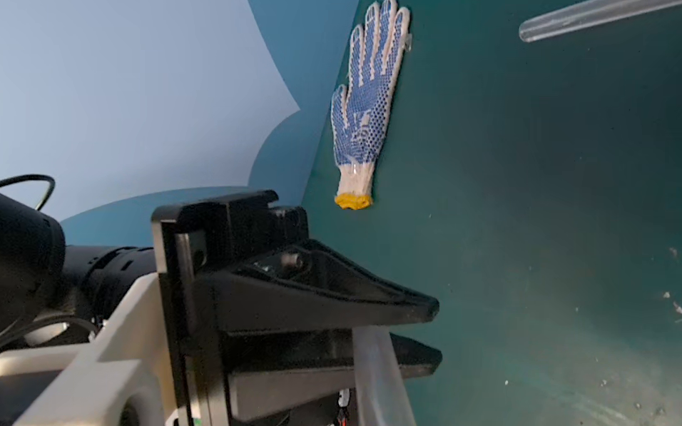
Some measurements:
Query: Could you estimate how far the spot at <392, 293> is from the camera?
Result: 18.3 cm
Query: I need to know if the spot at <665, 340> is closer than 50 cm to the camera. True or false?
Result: True
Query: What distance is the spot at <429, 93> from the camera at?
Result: 43.7 cm
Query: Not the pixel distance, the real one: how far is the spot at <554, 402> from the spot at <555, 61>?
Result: 20.6 cm
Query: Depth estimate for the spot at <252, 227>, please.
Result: 21.2 cm
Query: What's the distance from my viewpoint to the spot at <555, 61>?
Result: 31.0 cm
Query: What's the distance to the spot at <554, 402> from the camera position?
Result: 26.5 cm
